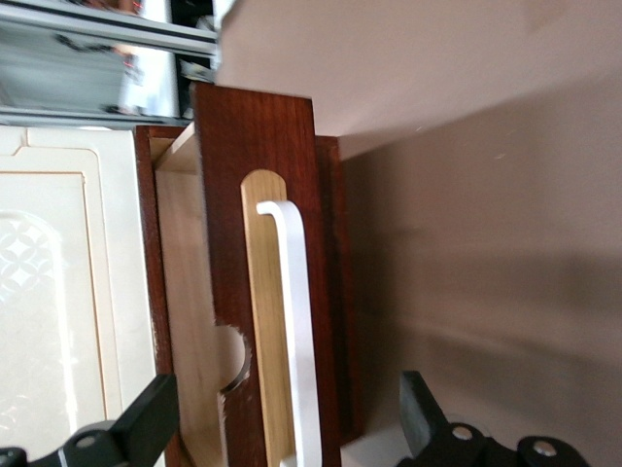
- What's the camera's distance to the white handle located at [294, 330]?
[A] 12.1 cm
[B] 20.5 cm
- [B]
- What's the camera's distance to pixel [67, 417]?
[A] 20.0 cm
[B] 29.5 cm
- [B]
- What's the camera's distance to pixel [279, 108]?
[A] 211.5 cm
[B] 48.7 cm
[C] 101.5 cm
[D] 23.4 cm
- [D]
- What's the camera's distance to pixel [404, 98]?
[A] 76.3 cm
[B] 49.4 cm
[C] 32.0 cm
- [C]
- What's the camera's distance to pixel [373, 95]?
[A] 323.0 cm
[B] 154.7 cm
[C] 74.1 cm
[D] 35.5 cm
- [D]
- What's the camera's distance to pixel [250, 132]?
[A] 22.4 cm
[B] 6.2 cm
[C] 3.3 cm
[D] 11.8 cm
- [A]
